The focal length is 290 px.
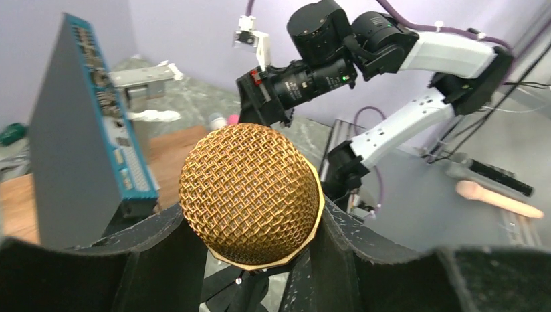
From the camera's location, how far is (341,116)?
3.001ft

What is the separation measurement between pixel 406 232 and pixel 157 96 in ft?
2.025

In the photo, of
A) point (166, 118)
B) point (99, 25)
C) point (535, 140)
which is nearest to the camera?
point (166, 118)

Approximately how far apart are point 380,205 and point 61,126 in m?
0.686

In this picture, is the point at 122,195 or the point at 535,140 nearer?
the point at 122,195

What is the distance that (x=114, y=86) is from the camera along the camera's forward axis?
0.436 m

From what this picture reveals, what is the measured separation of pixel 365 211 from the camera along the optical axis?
2.284 ft

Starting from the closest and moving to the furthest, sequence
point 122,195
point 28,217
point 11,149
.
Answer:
1. point 122,195
2. point 28,217
3. point 11,149

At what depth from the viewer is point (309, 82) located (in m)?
0.403

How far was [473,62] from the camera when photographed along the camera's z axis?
1.498 ft

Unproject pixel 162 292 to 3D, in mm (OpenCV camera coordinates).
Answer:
(-29, 35, 73)

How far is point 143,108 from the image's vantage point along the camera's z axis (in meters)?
0.495

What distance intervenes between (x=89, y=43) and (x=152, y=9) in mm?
421

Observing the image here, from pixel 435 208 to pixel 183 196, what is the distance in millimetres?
806

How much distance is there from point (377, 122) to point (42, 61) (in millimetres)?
901

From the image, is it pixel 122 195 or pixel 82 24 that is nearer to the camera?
pixel 122 195

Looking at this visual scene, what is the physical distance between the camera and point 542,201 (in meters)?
0.826

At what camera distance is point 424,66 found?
43.4cm

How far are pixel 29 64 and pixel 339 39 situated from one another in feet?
2.295

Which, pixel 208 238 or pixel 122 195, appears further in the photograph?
pixel 122 195

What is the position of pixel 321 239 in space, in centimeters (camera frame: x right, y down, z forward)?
(1.5, 2.8, 9.7)

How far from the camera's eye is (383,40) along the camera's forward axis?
367mm

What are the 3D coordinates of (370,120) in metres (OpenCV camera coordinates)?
(0.292, -0.110, 0.891)
